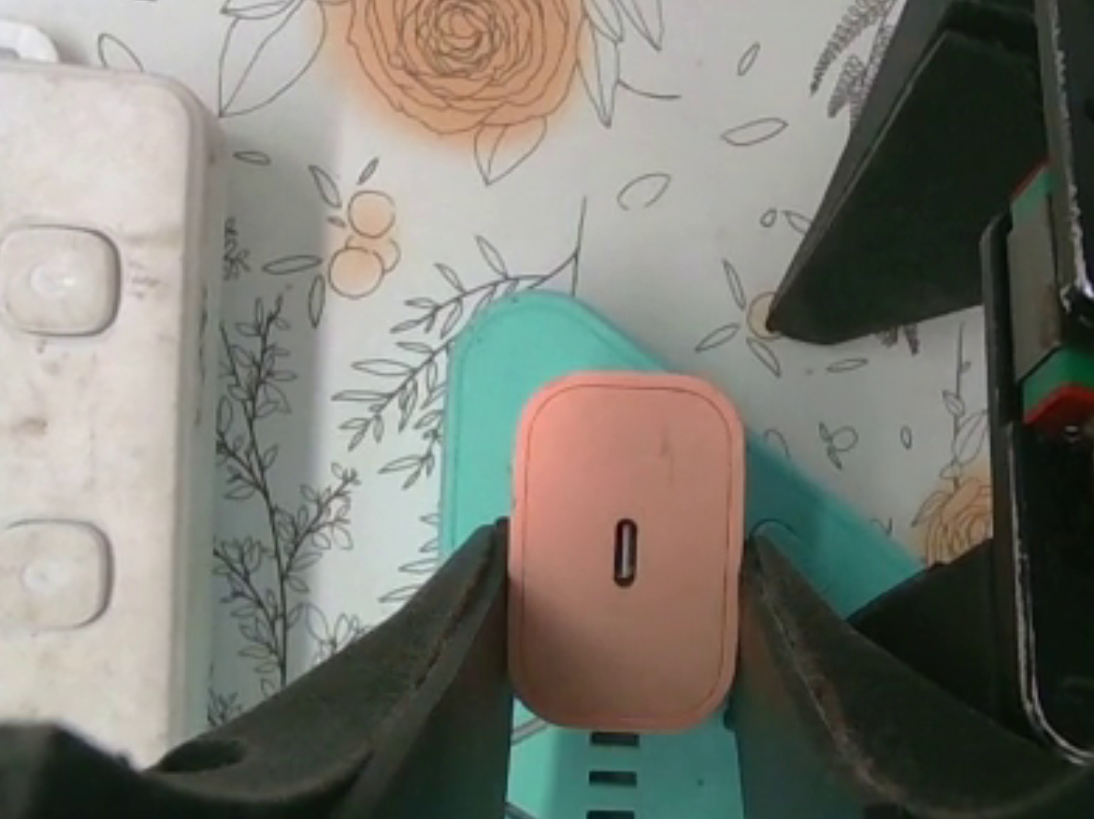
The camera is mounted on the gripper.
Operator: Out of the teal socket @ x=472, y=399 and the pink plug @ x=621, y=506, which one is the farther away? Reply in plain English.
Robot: Comparing the pink plug @ x=621, y=506 and the teal socket @ x=472, y=399, the more distant object is the teal socket.
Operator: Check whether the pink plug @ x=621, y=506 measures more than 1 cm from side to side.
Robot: yep
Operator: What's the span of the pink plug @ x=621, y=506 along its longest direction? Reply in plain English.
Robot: Along its longest axis, the pink plug @ x=621, y=506 measures 4.2 cm.
